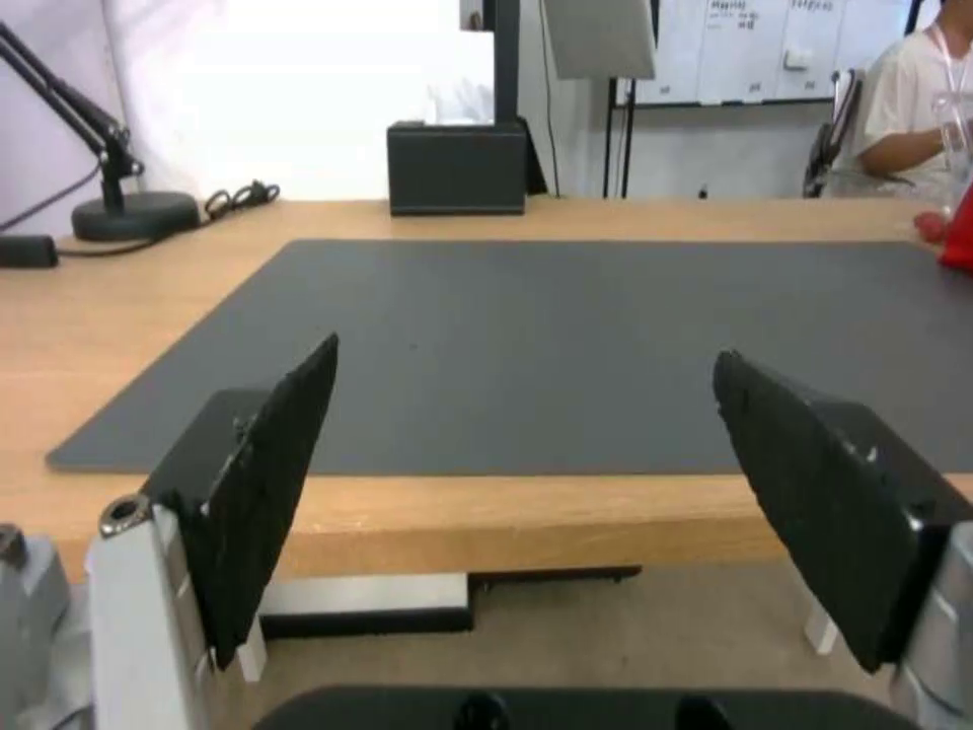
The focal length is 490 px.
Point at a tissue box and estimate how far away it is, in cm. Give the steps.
Location: (447, 170)
Opposite edges: (388, 168), (525, 168)
Size in pixels = 525 - 388 = 137 px
Real size ≈ 19.8 cm
Distance = focal length × real size / size in pixels = 490 × 19.8 / 137 = 70.8 cm
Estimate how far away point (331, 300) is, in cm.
46.6
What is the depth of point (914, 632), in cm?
7.8
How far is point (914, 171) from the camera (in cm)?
165.7
